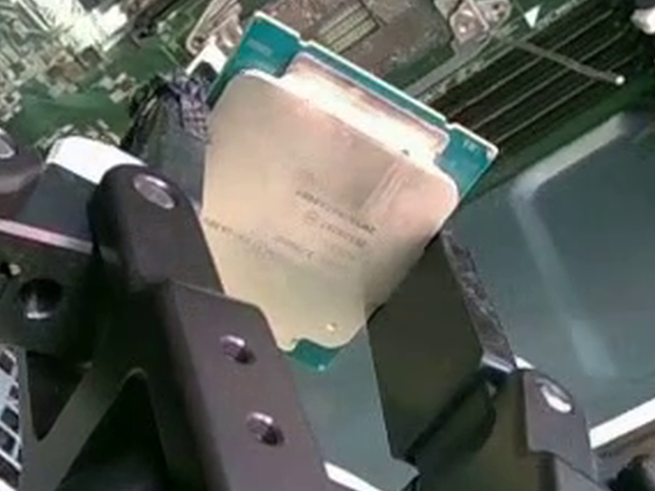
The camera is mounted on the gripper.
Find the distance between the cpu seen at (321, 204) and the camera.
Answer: 151 mm, roughly.
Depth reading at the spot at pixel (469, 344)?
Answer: 136 mm from the camera.
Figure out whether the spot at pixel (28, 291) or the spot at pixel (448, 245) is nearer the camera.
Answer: The spot at pixel (28, 291) is in front.
